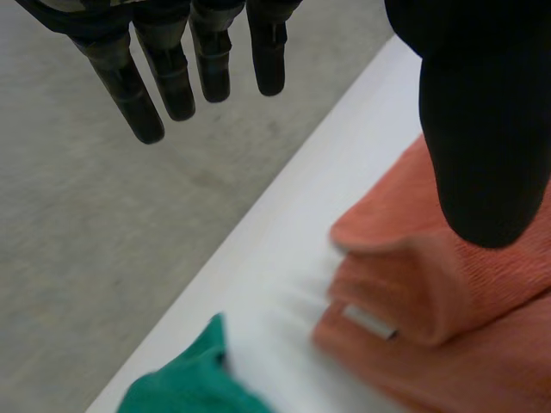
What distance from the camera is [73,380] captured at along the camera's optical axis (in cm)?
54.9

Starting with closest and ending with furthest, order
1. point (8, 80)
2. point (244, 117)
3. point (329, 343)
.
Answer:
point (329, 343)
point (8, 80)
point (244, 117)

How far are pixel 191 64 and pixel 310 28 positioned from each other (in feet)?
0.97

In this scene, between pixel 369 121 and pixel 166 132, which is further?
pixel 166 132

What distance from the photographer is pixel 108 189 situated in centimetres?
57.5

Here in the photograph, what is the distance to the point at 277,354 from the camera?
0.28m

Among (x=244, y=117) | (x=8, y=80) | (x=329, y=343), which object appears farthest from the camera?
(x=244, y=117)

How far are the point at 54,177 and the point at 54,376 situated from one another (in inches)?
12.59

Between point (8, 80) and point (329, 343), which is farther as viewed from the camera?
point (8, 80)

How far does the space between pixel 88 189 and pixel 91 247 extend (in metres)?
0.10

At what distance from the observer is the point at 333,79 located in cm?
78.1

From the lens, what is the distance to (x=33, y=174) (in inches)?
20.81

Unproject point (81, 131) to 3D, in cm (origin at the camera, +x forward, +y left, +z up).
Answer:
(55.8, 32.5, 13.0)

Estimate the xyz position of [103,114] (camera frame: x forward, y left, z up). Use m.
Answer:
(0.574, 0.295, 0.163)

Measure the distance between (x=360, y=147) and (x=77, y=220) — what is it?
466mm

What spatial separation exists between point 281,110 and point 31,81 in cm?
44.3

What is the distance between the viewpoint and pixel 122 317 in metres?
0.58

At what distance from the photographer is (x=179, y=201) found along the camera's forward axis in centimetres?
62.7

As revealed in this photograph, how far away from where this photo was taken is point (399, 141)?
1.304 ft

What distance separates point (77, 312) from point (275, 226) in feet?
1.18

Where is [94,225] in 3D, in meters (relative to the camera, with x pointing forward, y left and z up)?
(0.565, 0.306, -0.028)

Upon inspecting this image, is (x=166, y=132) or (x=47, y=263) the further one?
(x=166, y=132)

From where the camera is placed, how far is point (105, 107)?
0.57 meters
